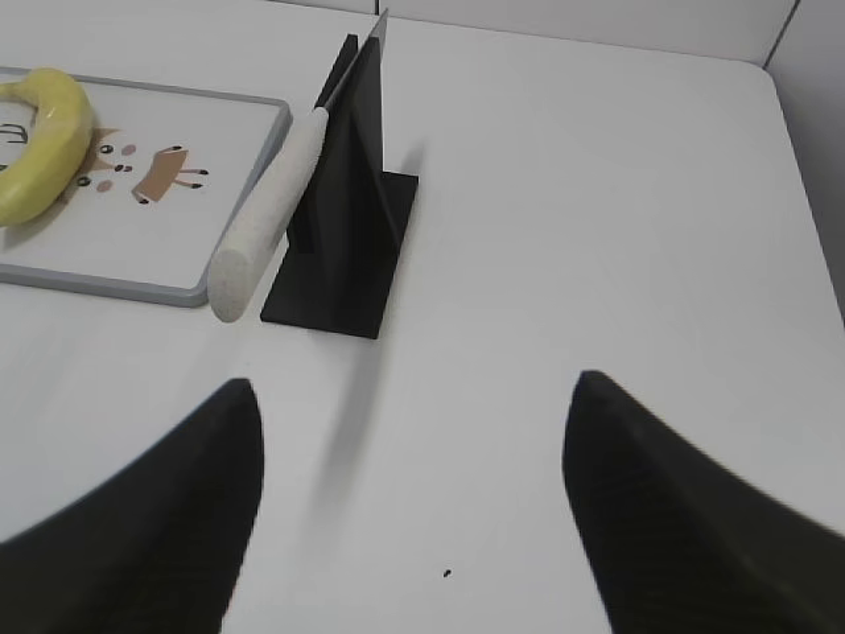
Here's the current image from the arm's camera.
Moving the banana the greatest distance sideways to touch a side border, which border, right or left, would it touch? Answer in JSON.
Answer: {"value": "right"}
Pulling a blind down over this picture from the top, which disappears first: the pale speckled handle or the blade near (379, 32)? Answer in JSON.
Answer: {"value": "the blade"}
The banana is not as close as the pale speckled handle to which side edge of the photo, right or left? Answer in JSON.
Answer: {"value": "right"}
Is it wrong to say that the blade sits right of the pale speckled handle from the camera's point of view? Answer in JSON.
Answer: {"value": "no"}
If a loop walks image rows from top to bottom, which of the blade or the pale speckled handle does it hit last? Answer in JSON.
Answer: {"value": "the pale speckled handle"}
